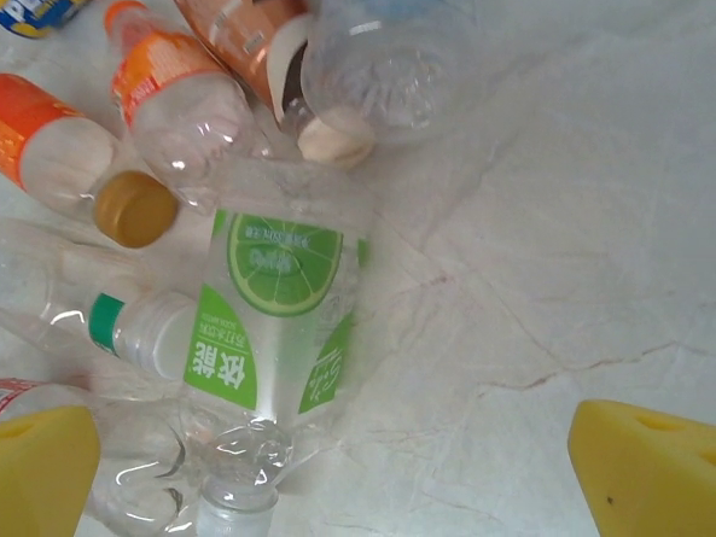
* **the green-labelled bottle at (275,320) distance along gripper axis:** 0.08 meters
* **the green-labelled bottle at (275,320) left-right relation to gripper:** Left
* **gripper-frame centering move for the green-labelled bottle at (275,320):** Left by 0.02 meters / down by 0.03 meters
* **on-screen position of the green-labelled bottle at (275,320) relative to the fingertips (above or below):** Above
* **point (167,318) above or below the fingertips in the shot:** Above
